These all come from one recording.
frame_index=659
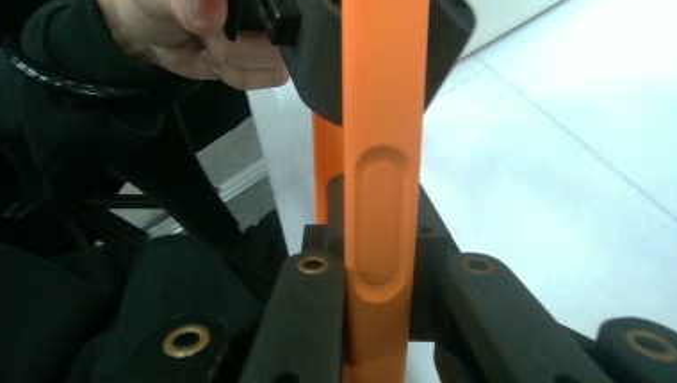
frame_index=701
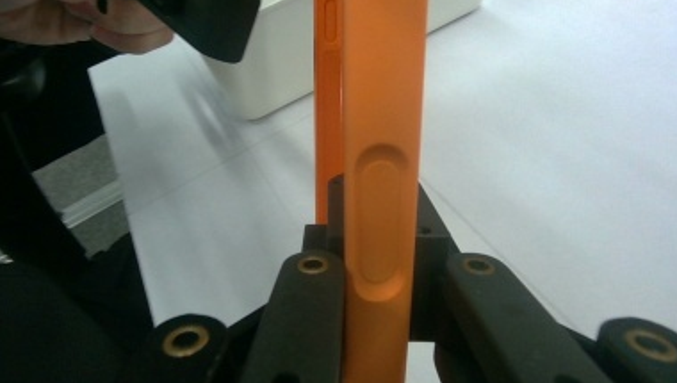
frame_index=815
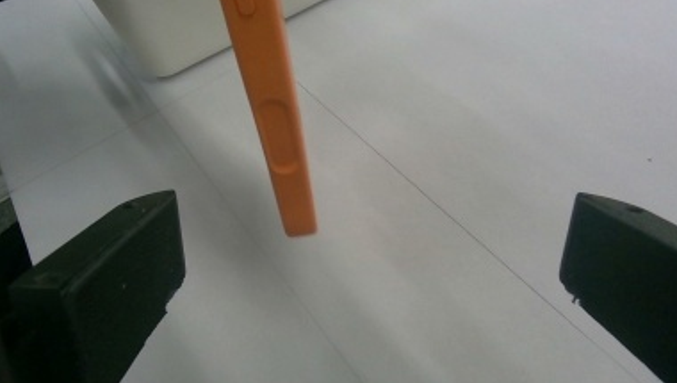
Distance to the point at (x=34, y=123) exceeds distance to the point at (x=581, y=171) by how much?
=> 6 cm
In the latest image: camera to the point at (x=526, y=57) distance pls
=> 28 cm
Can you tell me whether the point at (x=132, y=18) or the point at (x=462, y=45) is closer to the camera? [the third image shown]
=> The point at (x=132, y=18)
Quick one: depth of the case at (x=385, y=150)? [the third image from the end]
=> 7 cm
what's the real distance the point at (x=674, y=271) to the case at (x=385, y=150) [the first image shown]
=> 19 cm
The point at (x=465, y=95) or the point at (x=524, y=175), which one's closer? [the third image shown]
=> The point at (x=524, y=175)
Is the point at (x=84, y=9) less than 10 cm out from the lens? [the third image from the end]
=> No
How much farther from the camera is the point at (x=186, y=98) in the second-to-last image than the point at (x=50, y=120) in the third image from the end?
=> 14 cm
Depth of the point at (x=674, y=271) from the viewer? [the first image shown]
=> 18 cm
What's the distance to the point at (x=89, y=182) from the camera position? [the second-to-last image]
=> 128 cm
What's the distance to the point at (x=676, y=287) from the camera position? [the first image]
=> 18 cm
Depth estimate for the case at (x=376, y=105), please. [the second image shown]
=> 6 cm
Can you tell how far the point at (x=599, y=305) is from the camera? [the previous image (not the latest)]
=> 20 cm
